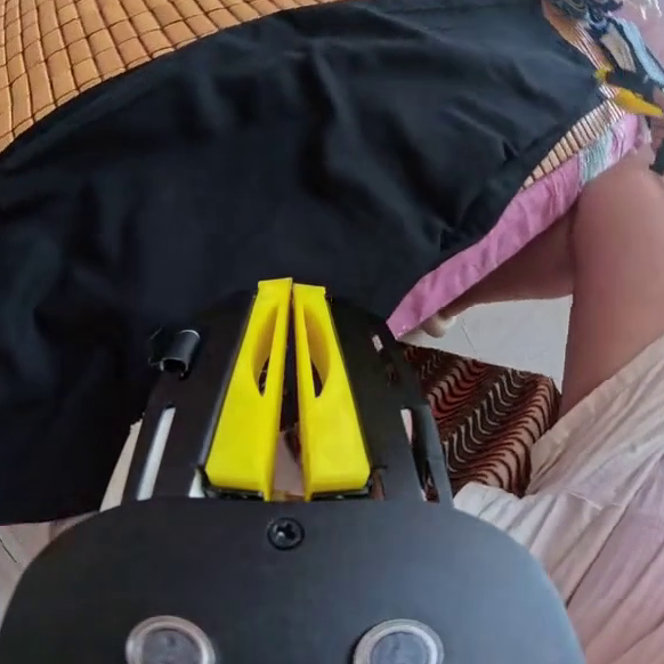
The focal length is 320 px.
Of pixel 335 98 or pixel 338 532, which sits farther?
pixel 335 98

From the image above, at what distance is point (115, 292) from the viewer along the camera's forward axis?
0.230m

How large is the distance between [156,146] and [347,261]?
21.4 centimetres

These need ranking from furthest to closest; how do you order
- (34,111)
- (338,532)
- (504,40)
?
(504,40) > (34,111) > (338,532)

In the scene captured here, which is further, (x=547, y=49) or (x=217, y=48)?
(x=547, y=49)

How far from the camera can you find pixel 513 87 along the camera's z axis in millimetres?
343

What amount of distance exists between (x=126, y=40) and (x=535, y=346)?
5.047ft

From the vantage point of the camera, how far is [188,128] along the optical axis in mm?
245

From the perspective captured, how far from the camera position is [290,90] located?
0.265 metres

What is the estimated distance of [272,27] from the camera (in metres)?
0.256

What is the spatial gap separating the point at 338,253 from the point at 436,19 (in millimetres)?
406

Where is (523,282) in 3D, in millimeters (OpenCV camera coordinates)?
(422, -95, 636)

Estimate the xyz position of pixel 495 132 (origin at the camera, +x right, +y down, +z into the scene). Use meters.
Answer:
(0.211, -0.236, 0.321)

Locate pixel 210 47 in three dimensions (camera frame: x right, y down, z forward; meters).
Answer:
(-0.125, -0.299, 0.236)

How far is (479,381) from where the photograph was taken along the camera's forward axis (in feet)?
1.750

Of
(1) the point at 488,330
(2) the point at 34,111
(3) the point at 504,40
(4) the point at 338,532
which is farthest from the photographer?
(1) the point at 488,330

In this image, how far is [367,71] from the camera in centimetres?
28.4

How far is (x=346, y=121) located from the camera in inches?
11.04

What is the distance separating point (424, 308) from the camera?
357mm

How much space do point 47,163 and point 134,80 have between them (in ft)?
0.405

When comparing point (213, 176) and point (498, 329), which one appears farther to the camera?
point (498, 329)

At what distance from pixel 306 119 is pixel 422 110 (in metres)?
0.139

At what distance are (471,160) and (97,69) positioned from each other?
1.488 feet
